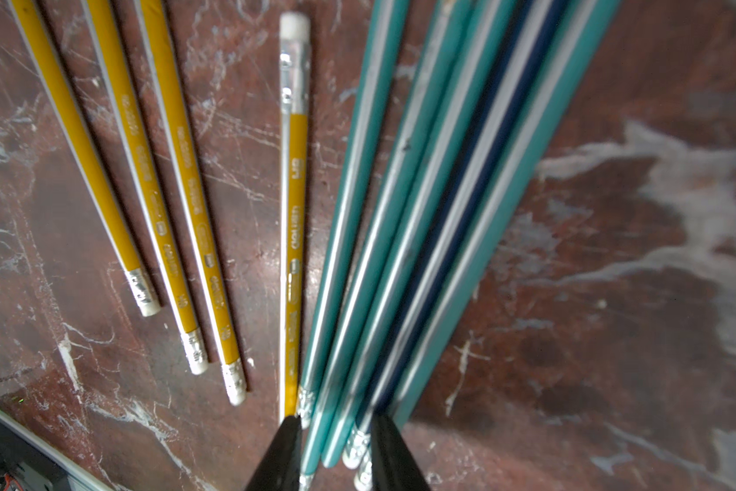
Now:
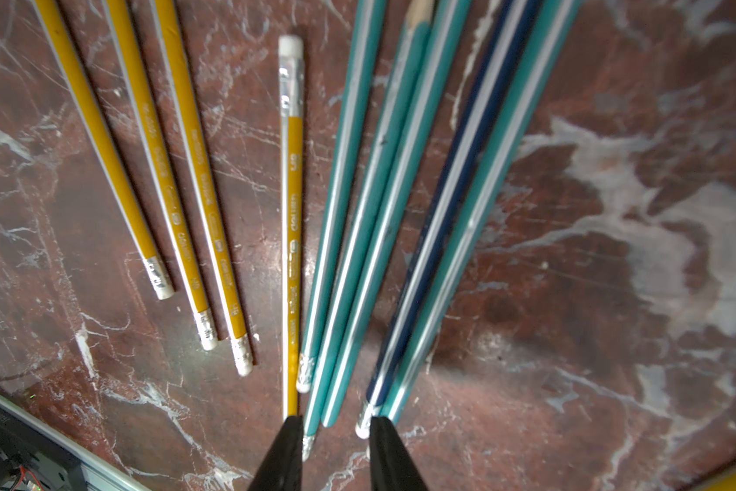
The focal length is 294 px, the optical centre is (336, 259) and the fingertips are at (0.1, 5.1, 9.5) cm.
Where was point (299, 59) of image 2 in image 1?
[305, 43]
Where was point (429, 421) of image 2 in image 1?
[446, 469]
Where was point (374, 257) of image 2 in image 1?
[390, 283]
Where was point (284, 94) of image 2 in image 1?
[285, 87]
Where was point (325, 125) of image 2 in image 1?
[335, 125]
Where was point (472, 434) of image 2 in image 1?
[497, 488]
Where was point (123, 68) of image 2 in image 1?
[98, 52]
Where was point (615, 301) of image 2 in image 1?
[691, 352]
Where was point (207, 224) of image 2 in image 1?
[195, 235]
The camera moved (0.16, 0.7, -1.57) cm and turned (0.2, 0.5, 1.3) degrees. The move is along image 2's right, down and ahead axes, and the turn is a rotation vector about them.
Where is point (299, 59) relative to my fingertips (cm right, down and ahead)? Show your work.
Same point in image 1: (305, 43)
Lens distortion: small
Corrected for the turn = (305, 43) rotated by (-0.2, -0.5, -1.3) degrees = (298, 45)
Parallax in y = 45 - 59 = -14 px
Pixels from centre = 45 - 259 = -214 px
Depth = (focal length × move down - pixels from centre × move ahead) / parallax = (294 × 0.7 - (-214) × (-1.57)) / (-14) = (205.8 - 335.98) / (-14) = -130.18 / (-14) = 9.3 cm
Right of the camera ≈ -1.1 cm
Down from the camera ≈ -5.9 cm
From the fingertips = (right, down, depth) - fingertips = (-1.1, -5.9, 9.3) - (0.1, 5.1, 9.5) = (-1.2, -11.0, -0.2) cm
Would closing now pinch that exact spot? no
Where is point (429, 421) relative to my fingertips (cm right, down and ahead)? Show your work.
Same point in image 1: (446, 469)
Lens distortion: small
Corrected for the turn = (446, 469) rotated by (-0.2, -0.5, -1.3) degrees = (448, 467)
Parallax in y = 467 - 421 = 46 px
Pixels from centre = 467 - 259 = 208 px
Depth = (focal length × move down - pixels from centre × move ahead) / parallax = (294 × 0.7 - 208 × (-1.57)) / 46 = (205.8 - (-326.56)) / 46 = 532.36 / 46 = 11.6 cm
Right of the camera ≈ 3.7 cm
Down from the camera ≈ 6.0 cm
From the fingertips = (right, down, depth) - fingertips = (3.7, 6.0, 11.6) - (0.1, 5.1, 9.5) = (3.6, 0.9, 2.1) cm
Would closing now pinch that exact spot? maybe
